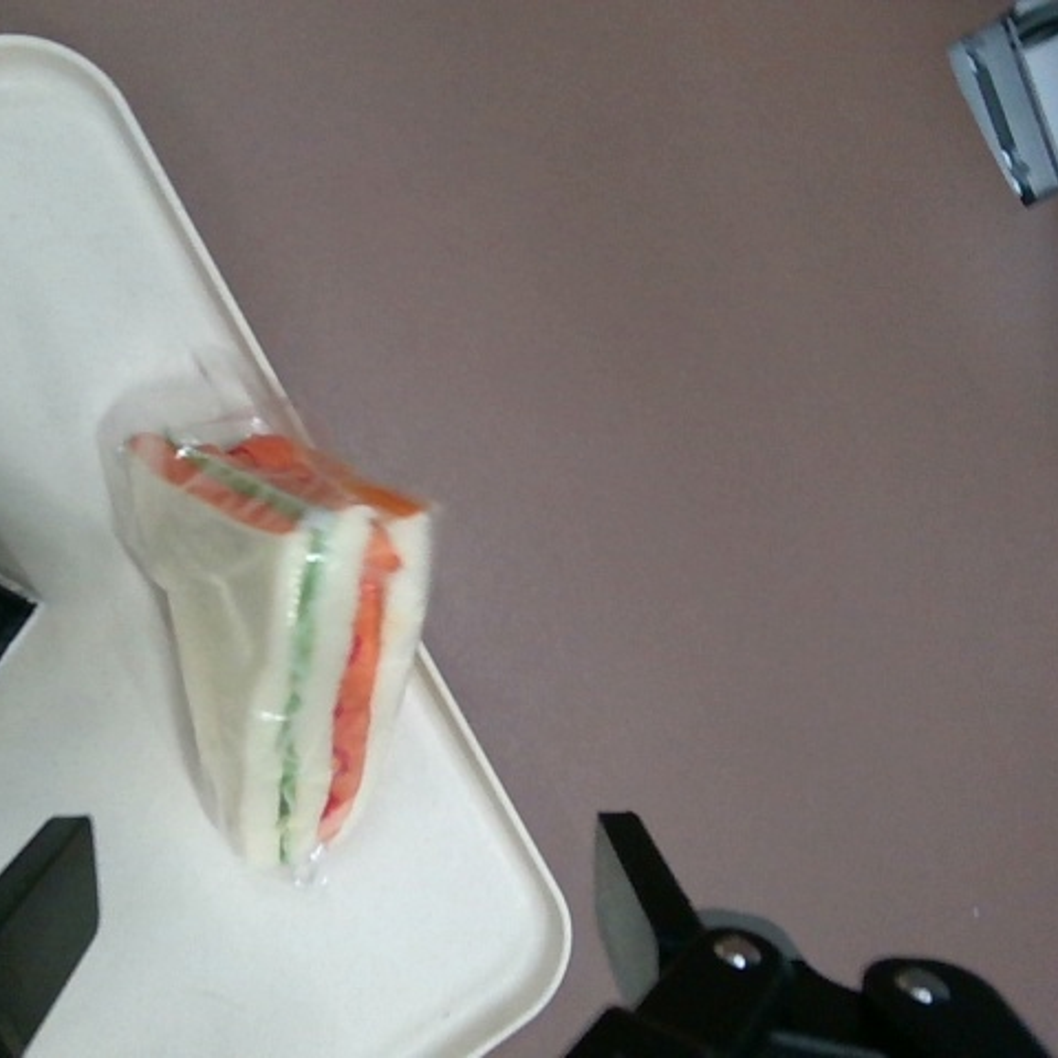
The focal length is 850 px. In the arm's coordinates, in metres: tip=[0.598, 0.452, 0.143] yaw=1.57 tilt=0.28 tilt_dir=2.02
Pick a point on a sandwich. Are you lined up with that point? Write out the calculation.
Sandwich: pixel (285, 653)
Going straight down, the gripper lands at: (300, 723)
Gap right in the image: about -0.005 m
Gap up in the image: about 0.022 m
Image right, in the arm's axes = (cos(yaw), sin(yaw)) = (cos(1.57), sin(1.57)) = (0.001, 1.000)
Image up, in the arm's axes = (-sin(yaw), cos(yaw)) = (-1.000, 0.001)
Move = gap right * image right + gap up * image up = -0.005 * (0.001, 1.000) + 0.022 * (-1.000, 0.001) = (-0.022, -0.005) m
Target = tip + move = (0.598, 0.452) + (-0.022, -0.005) = (0.576, 0.447) m
Distance to move = sqrt((-0.022)^2 + (-0.005)^2) = 0.023 m
Lined up (within 0.02 m)? 0.023 >= 0.02, so no
